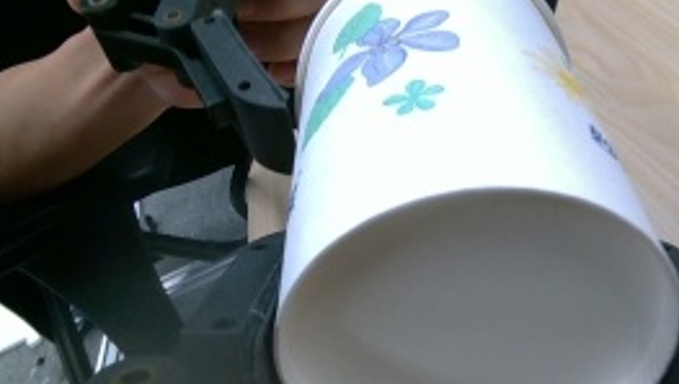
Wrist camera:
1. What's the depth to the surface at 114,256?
481mm
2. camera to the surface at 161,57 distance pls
157mm
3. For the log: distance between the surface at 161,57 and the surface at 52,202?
317mm
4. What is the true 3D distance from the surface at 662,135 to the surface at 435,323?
260mm
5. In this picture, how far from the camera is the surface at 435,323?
61mm
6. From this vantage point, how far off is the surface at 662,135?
268mm
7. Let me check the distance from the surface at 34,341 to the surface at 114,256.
1348mm
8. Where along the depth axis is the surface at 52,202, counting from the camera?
428mm
